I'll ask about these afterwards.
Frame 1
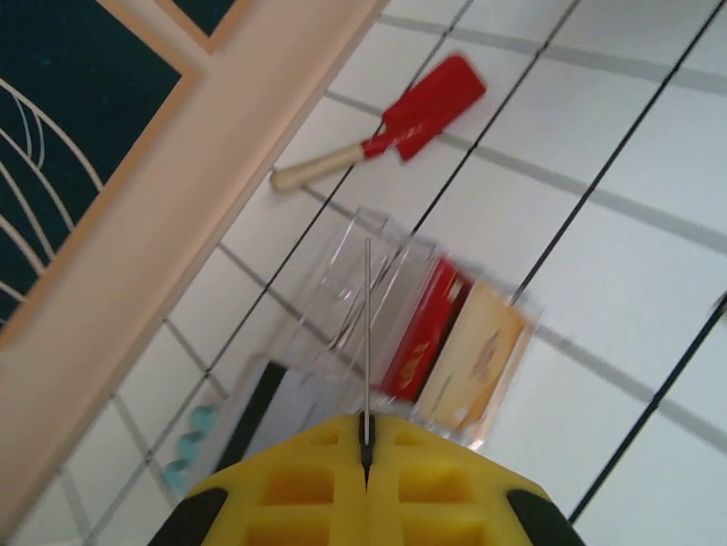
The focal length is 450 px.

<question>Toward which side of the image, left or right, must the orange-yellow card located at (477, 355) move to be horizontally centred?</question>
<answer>left</answer>
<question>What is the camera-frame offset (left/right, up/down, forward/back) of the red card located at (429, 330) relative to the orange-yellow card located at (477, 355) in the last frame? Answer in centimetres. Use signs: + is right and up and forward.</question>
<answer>-3.0, +1.6, -0.7</answer>
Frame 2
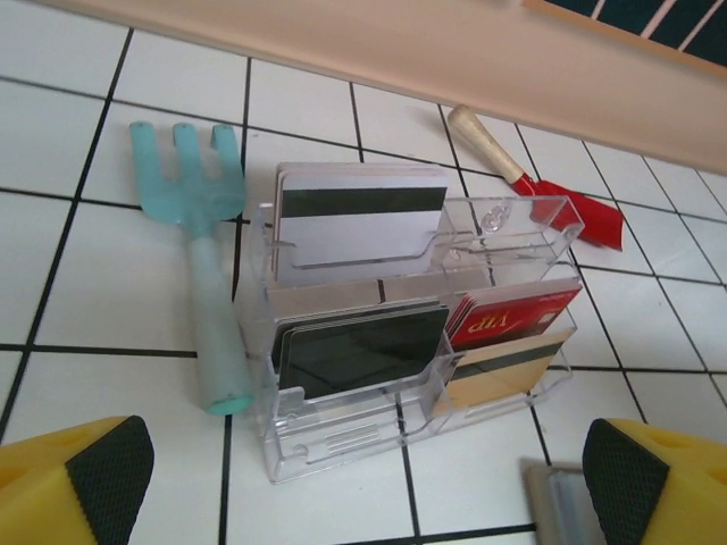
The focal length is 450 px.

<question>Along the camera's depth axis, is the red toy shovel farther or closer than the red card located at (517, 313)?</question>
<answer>farther</answer>
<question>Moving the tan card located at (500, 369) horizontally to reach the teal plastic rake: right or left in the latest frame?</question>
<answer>left</answer>
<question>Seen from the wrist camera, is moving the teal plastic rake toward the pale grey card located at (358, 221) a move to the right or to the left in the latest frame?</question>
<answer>right</answer>
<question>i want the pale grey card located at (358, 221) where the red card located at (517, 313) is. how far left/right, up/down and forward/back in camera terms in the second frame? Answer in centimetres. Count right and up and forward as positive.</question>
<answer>+9.1, -4.8, +4.9</answer>
